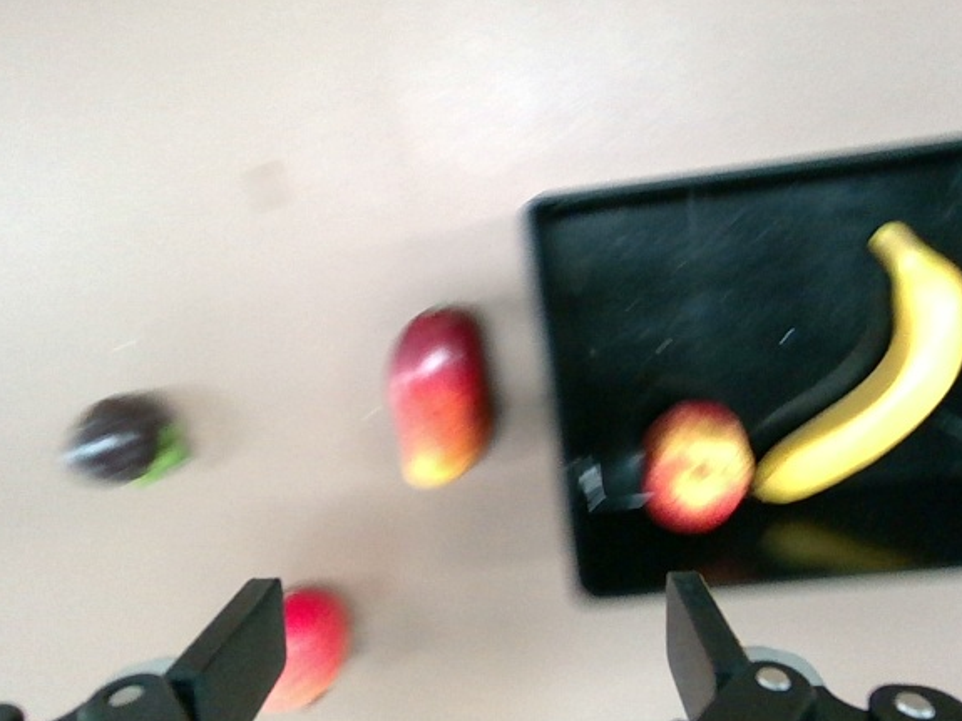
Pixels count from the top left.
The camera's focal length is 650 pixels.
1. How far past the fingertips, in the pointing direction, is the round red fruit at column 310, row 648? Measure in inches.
11.1 inches
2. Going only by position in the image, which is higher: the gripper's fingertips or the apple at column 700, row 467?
The apple at column 700, row 467
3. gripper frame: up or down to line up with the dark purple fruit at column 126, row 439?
Down
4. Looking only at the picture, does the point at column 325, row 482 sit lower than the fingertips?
No
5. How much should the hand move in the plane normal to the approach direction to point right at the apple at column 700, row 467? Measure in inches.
Right 4.8 inches / down 1.4 inches
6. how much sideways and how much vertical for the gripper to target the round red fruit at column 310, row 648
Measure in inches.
Left 5.5 inches / down 7.1 inches
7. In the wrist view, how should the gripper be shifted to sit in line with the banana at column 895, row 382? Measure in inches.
Right 9.6 inches / up 0.7 inches
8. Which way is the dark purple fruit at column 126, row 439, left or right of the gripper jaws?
Left
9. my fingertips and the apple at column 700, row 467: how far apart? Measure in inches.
10.6 inches
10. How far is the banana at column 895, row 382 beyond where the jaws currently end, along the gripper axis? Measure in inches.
9.5 inches
